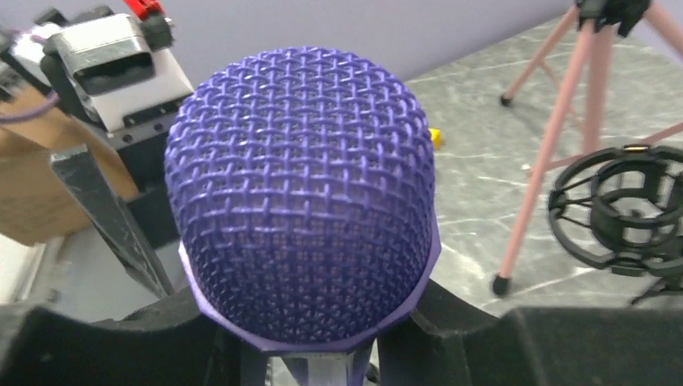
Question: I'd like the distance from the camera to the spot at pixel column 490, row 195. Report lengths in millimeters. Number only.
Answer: 573

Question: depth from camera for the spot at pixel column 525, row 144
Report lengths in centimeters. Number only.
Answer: 60.4

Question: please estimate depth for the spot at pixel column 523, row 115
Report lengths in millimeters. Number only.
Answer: 641

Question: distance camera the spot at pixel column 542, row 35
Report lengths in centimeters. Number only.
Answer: 74.8

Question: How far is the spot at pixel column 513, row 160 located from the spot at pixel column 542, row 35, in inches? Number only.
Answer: 12.7

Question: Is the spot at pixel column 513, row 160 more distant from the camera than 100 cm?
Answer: No

